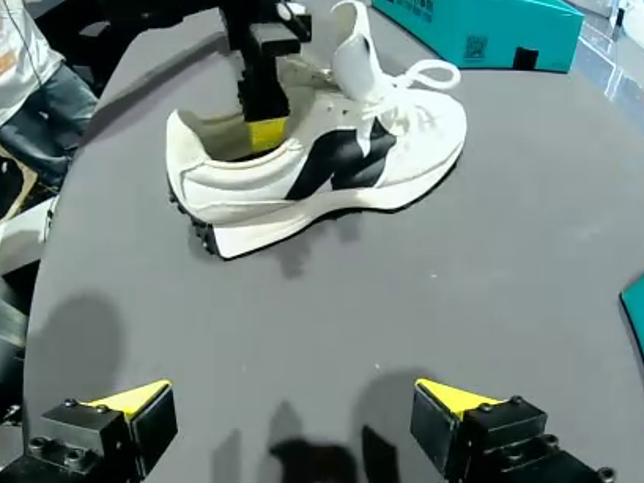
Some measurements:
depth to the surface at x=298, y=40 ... 12.6 cm
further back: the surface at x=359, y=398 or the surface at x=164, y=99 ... the surface at x=164, y=99
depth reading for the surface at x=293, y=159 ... 23.5 cm
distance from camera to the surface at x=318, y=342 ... 24.0 cm
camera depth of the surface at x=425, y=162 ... 28.4 cm
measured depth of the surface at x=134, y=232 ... 31.4 cm
